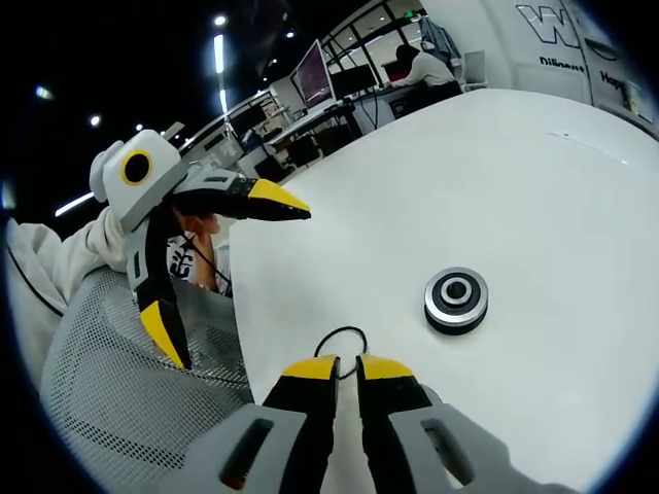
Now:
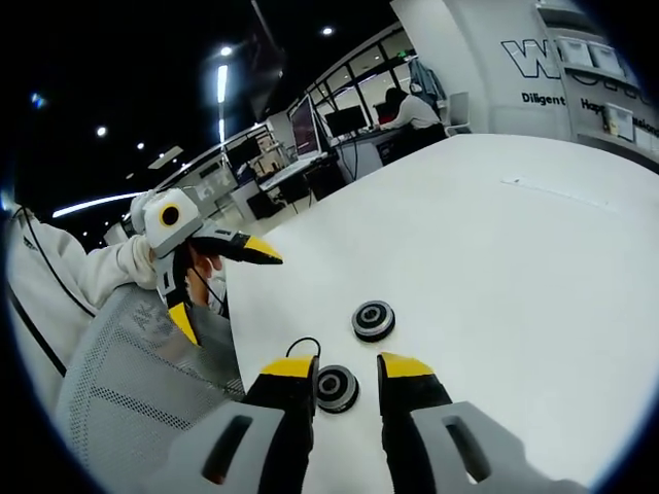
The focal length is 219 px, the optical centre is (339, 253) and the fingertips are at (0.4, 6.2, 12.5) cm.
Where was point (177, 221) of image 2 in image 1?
[148, 175]
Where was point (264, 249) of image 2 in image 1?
[280, 197]
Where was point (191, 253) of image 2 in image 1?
[176, 217]
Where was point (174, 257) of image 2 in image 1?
[148, 227]
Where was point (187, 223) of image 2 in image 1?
[164, 175]
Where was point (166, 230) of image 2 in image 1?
[132, 189]
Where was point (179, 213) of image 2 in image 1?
[150, 162]
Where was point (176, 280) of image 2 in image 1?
[150, 262]
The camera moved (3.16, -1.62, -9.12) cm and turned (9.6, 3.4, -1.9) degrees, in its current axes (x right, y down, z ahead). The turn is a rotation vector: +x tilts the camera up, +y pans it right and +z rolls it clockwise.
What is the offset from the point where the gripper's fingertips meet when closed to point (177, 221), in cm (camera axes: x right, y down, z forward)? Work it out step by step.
In image 1: (148, 175)
Lens distortion: too large to triangulate
Depth by eye: about 20.3 cm
Right of the camera: about -18.9 cm
Down from the camera: about -3.7 cm
From the fingertips = (right, down, depth) - fingertips = (-18.9, -3.7, 20.3) - (0.4, 6.2, 12.5) = (-19.3, -9.9, 7.8) cm
Between the fingers? no
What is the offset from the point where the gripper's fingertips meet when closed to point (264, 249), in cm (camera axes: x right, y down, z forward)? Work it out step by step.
In image 1: (280, 197)
Lens distortion: too large to triangulate
Depth by eye: about 22.8 cm
Right of the camera: about -8.2 cm
Down from the camera: about -0.4 cm
From the fingertips = (right, down, depth) - fingertips = (-8.2, -0.4, 22.8) - (0.4, 6.2, 12.5) = (-8.6, -6.6, 10.3) cm
Between the fingers? no
